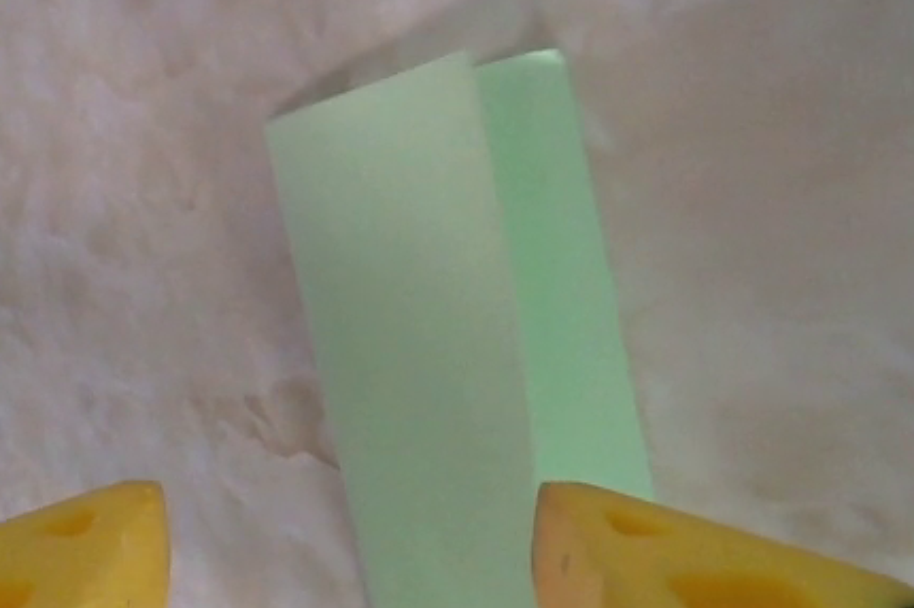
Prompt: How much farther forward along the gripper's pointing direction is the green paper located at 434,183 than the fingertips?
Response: 0.107m

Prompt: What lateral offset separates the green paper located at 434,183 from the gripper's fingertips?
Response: right by 0.020m

